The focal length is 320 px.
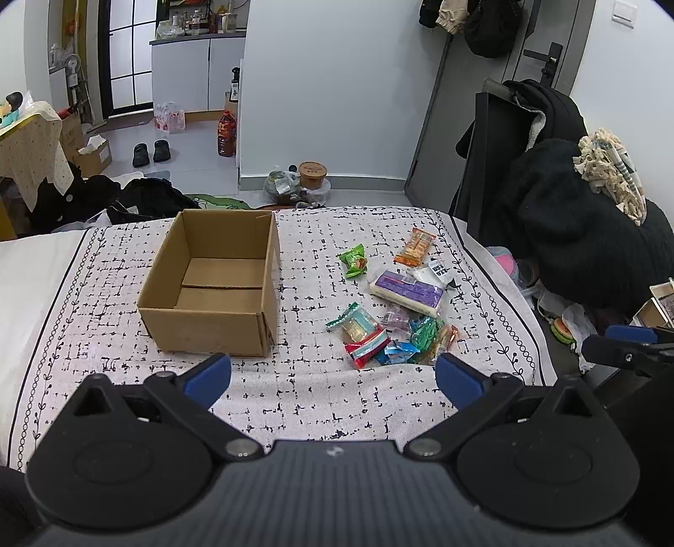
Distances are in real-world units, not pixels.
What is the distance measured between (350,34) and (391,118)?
476mm

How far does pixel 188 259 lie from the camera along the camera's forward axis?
0.480 meters

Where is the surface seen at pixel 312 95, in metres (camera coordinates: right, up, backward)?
(-0.100, 0.841, -1.243)

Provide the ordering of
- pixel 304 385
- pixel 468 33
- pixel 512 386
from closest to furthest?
pixel 512 386 < pixel 304 385 < pixel 468 33

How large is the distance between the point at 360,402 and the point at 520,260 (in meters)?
0.461

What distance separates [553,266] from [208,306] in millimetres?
577

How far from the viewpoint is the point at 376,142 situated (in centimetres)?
147.7

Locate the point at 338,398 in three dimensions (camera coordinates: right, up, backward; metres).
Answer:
(0.005, -0.142, -0.359)

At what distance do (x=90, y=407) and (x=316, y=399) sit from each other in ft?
1.016

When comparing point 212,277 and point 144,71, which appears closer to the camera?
point 212,277

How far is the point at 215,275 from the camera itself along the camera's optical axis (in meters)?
0.471

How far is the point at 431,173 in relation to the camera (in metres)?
1.439

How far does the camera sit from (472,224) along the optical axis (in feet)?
1.889

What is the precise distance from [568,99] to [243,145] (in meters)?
1.330

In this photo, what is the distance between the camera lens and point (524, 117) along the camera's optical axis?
51.3 centimetres

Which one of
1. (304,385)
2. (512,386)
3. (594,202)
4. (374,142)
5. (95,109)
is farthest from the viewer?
(95,109)

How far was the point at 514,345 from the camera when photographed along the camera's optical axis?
421mm

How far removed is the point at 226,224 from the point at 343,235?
0.714 ft

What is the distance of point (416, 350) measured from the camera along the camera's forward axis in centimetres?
37.5

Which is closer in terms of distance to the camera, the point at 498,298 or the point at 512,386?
the point at 512,386

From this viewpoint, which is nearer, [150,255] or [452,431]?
[452,431]

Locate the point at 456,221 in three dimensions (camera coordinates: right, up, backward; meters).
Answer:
(0.266, 0.131, -0.644)

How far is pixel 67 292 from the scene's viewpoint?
398mm
